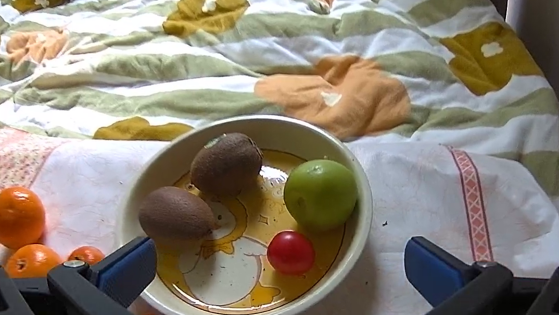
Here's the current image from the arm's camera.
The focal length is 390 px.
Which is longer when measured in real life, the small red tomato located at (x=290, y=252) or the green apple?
The green apple
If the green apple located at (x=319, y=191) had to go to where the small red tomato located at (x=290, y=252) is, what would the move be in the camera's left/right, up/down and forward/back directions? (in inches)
Left by 0.8 inches, down by 1.6 inches, back by 0.4 inches
